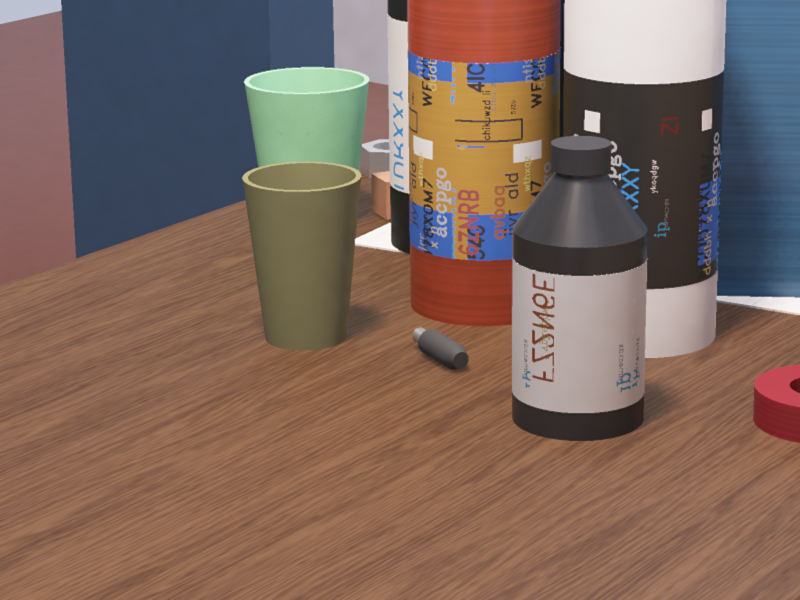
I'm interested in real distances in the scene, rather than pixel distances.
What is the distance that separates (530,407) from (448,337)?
11.9 centimetres

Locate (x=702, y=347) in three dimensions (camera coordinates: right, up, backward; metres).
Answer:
(0.170, -0.027, -1.261)

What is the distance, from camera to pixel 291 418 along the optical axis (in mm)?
1164

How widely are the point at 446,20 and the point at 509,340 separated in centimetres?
18.4

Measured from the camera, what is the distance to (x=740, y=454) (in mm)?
1108

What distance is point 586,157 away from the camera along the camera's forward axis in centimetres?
110.3

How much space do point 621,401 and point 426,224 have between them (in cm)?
22.0

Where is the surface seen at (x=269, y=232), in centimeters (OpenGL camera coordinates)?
(-7.2, 3.7, -124.3)

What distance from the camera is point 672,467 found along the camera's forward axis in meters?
1.09

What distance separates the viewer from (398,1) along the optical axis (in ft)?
4.59

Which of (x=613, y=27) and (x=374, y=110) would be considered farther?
(x=374, y=110)

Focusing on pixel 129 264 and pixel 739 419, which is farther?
pixel 129 264

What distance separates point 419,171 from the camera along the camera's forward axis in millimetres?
1298

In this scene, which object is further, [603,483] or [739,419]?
[739,419]

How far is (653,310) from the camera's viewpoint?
4.063 ft

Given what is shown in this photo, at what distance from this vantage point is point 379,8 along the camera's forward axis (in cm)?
616.1

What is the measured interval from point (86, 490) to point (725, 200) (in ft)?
1.49
